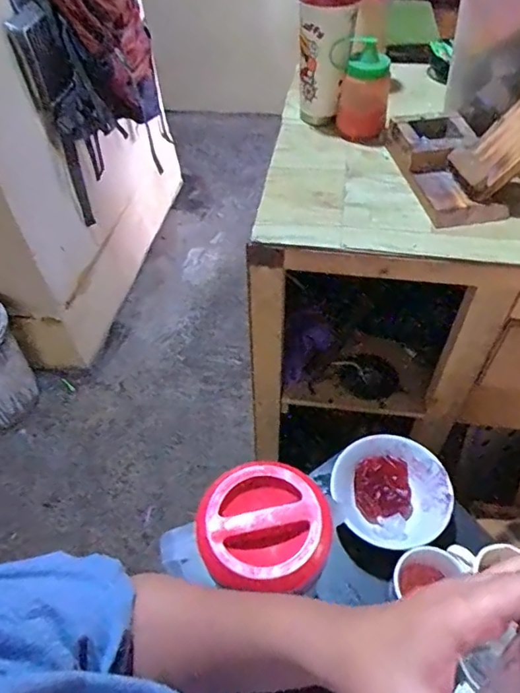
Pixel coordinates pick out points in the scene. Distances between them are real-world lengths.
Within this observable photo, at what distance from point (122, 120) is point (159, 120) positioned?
17.6 cm

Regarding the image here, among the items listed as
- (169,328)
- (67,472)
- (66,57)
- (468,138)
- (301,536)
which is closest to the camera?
(301,536)

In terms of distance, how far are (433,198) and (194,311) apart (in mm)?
1384

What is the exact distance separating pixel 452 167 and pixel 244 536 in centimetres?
51.7

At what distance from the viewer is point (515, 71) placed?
0.67 metres

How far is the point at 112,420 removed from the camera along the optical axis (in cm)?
172.4

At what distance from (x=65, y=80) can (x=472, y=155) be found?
114.0 cm

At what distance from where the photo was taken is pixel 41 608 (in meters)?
0.31

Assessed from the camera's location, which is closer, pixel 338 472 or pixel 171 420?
pixel 338 472

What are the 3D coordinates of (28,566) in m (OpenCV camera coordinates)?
(-0.164, 0.155, 0.369)

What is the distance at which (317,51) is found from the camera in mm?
734

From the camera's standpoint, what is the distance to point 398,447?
2.414 feet

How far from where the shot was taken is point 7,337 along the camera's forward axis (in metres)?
1.53

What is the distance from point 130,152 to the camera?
5.994ft

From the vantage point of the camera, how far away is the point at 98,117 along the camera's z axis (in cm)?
147.7

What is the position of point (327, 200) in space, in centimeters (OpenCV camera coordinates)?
(8.9, -19.1, 68.4)

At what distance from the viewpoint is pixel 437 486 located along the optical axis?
70.2cm

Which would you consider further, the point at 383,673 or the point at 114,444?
the point at 114,444

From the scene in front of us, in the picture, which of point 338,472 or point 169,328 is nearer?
point 338,472

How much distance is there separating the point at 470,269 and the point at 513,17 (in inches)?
11.72

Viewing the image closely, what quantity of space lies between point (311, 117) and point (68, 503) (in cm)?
132.5

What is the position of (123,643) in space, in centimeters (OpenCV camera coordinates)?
(-9.5, 20.7, 36.4)

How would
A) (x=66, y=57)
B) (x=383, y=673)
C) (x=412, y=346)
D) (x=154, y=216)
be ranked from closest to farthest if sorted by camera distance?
(x=383, y=673) → (x=412, y=346) → (x=66, y=57) → (x=154, y=216)
